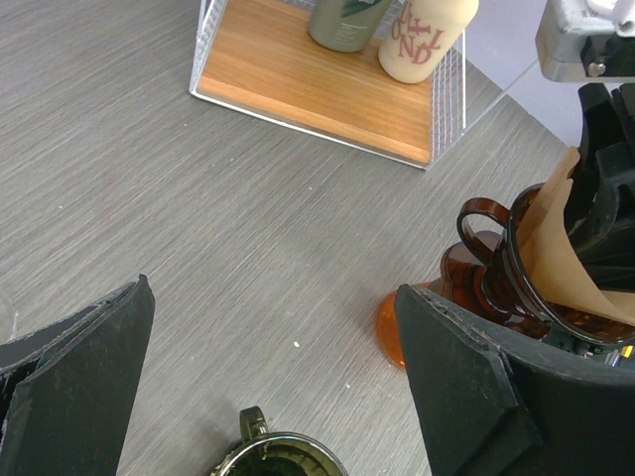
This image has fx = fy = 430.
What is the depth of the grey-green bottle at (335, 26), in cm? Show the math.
Physical size: about 8.5 cm
Edge pixels: (309, 26), (377, 26)
Apparent size = 377 - 309 = 68 px
Depth = focal length * physical size / apparent size = 430 * 8.5 / 68 = 53.8 cm
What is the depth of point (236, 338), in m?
0.393
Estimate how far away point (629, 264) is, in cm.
22.7
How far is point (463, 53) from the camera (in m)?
0.516
